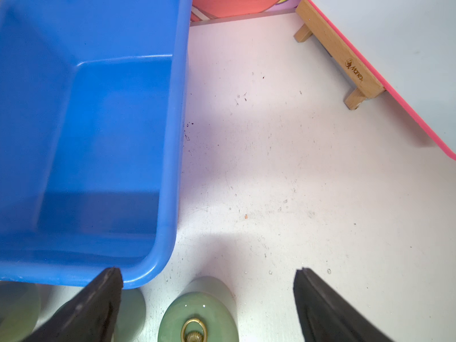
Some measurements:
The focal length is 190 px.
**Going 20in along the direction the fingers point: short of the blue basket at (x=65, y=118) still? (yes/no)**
No

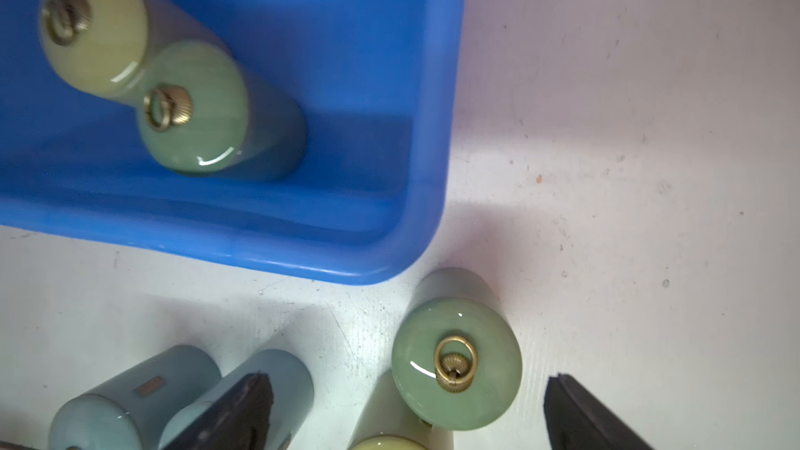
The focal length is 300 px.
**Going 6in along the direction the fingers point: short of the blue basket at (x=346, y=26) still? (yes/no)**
Yes

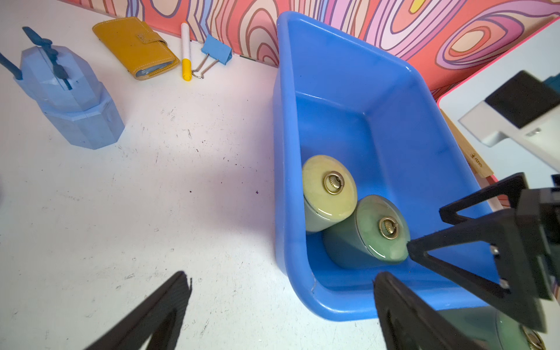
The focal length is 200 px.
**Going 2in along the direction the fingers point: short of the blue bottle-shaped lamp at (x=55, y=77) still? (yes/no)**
Yes

